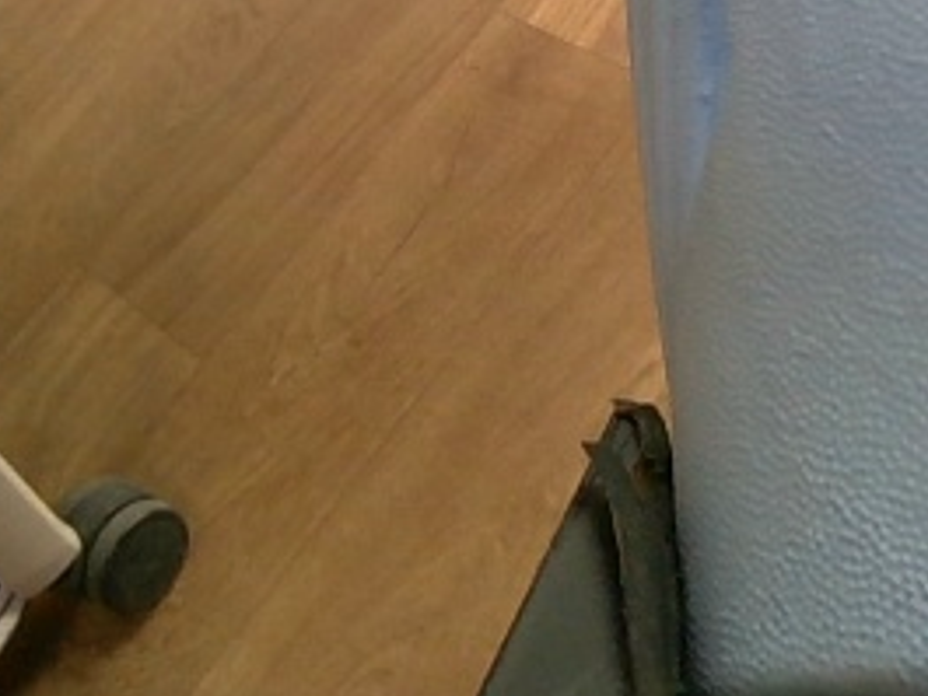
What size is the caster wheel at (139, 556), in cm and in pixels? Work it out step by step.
True size ≈ 5.5 cm
Opposite edges: (68, 521), (178, 576)
Size in the image = √((178 - 68)² + (576 - 521)²) = 123 px
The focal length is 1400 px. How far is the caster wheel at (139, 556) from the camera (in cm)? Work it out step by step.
Depth = focal length × true size / size in the image = 1400 × 5.5 / 123 = 62.6 cm
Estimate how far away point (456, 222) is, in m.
0.687
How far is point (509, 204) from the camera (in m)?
0.684
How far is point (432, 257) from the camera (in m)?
0.680
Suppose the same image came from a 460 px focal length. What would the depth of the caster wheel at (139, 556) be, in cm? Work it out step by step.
Depth = focal length × true size / size in the image = 460 × 5.5 / 123 = 20.6 cm
